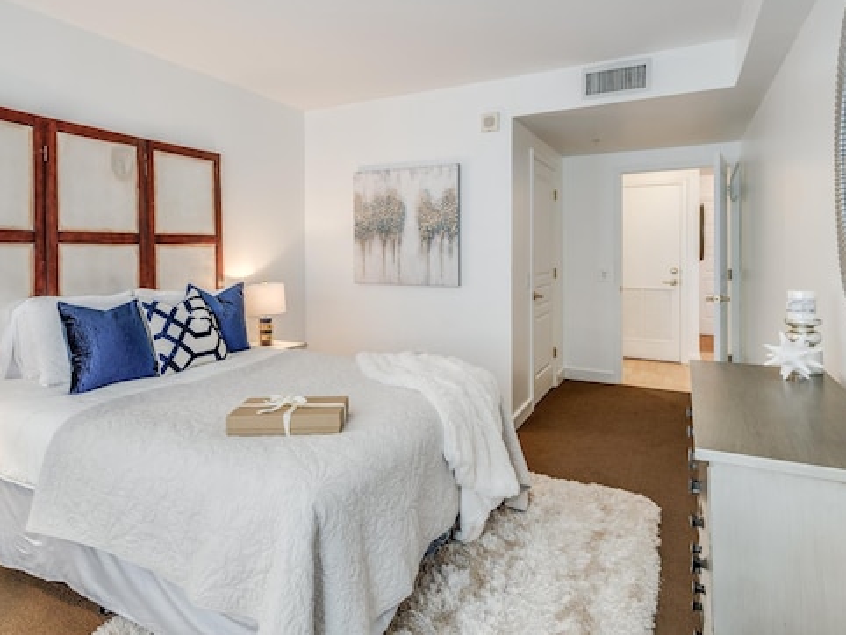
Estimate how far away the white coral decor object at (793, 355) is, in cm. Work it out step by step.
Edges: (763, 347), (822, 347)
Physical span ≈ 19.9 cm
Span in pixels = 822 − 763 = 59 px
Focal length ≈ 540 px
Distance from the camera = focal length × physical span ÷ span in pixels = 540 × 19.9 ÷ 59 = 182.1 cm
